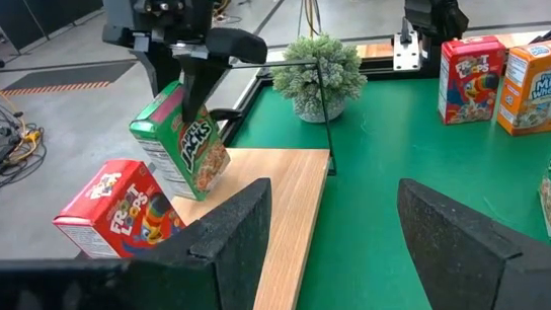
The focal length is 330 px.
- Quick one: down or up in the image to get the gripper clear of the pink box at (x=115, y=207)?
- up
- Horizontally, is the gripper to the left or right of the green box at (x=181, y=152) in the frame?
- right
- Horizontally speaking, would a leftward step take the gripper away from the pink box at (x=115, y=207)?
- no
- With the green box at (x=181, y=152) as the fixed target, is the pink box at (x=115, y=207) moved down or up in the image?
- up
